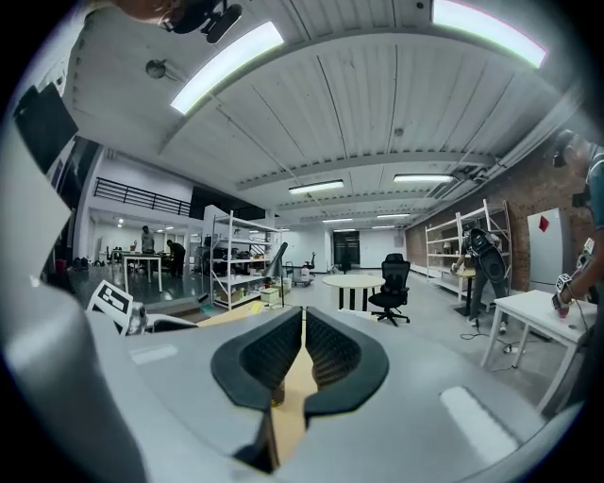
From the lens, the spot at pixel (395, 166) is about 2.30 m away.
Comparing the spot at pixel (215, 134) and the spot at pixel (287, 302), the smaller distance from the camera belongs to the spot at pixel (215, 134).
From the look of it, the spot at pixel (320, 197) is 4.08 m from the camera.
The straight-line distance between the spot at pixel (411, 184) and the spot at pixel (394, 258) is 2.18 m.
The distance of the spot at pixel (395, 166) from the spot at pixel (215, 134) is about 3.11 m.
The spot at pixel (394, 258) sits 2.10 m from the camera.
